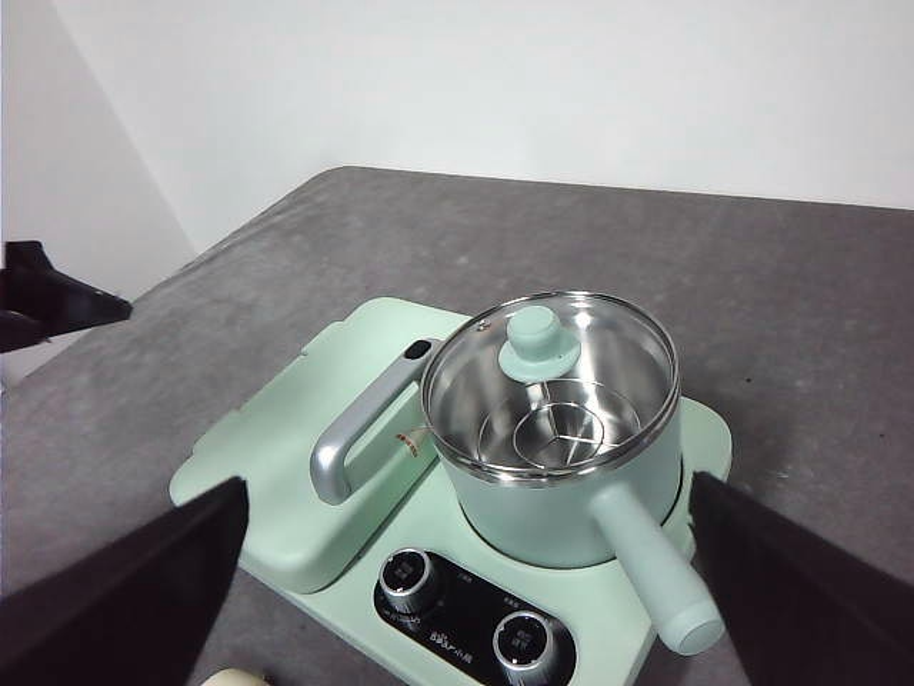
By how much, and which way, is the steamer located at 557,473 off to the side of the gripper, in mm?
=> right by 46 millimeters
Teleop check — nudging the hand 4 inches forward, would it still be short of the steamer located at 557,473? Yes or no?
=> yes
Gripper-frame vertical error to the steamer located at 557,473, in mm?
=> down by 114 millimeters
